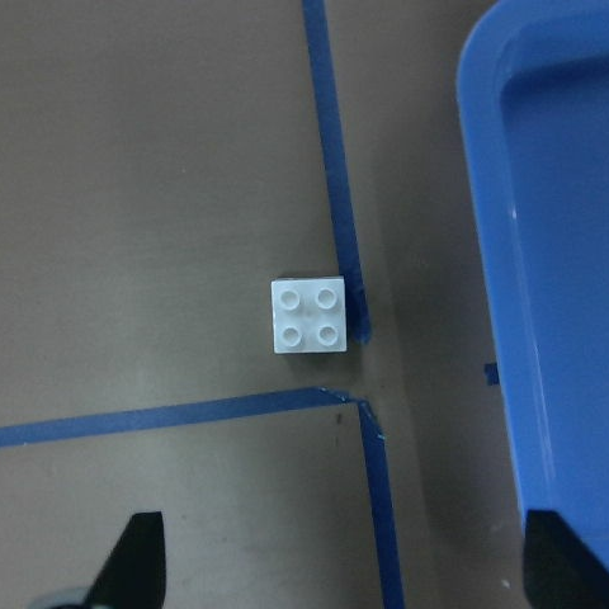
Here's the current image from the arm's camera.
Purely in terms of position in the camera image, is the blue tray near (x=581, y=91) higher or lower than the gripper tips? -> In the camera image, the blue tray near (x=581, y=91) appears higher than the gripper tips.
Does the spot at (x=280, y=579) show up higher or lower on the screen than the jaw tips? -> In the photo, the spot at (x=280, y=579) appears lower than the jaw tips.
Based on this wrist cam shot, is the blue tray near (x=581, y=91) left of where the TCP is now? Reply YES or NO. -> NO
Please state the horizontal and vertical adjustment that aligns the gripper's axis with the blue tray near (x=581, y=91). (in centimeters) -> It's 10.5 centimeters right and 13.7 centimeters up.
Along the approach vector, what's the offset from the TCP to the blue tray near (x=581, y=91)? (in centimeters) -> Close to 10.4 centimeters.
